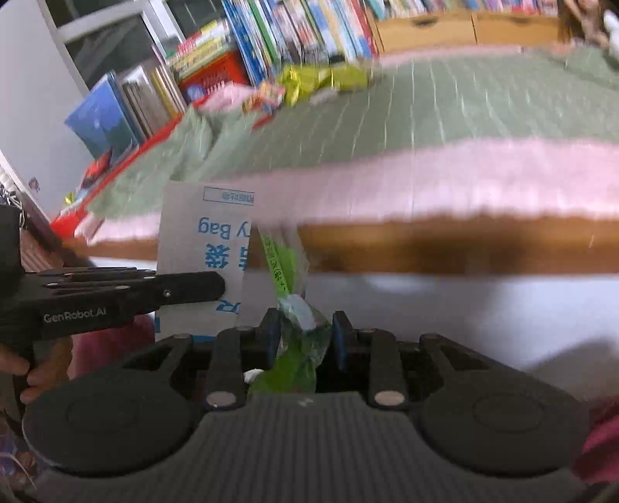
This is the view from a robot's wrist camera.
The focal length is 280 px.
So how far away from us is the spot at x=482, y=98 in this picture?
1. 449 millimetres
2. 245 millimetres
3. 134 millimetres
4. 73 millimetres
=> 2.
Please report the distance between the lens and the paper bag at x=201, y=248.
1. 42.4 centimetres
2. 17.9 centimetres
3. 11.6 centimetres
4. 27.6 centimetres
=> 2.
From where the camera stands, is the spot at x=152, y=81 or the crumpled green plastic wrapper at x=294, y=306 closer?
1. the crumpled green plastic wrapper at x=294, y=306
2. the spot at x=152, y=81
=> 1.
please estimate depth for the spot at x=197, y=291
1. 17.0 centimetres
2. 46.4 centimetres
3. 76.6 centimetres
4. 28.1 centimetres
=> 1.
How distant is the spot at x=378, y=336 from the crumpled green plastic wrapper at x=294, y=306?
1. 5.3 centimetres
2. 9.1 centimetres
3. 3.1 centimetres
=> 1.
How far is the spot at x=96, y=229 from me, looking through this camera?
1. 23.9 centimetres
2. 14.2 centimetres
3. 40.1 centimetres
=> 3.
